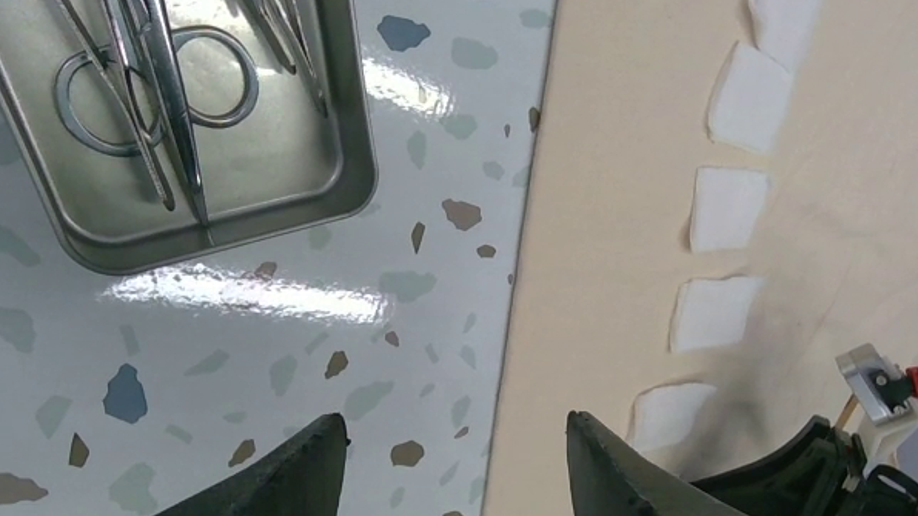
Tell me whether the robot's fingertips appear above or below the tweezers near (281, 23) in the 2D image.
below

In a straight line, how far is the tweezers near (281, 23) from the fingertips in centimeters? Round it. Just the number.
13

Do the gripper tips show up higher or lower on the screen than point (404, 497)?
higher

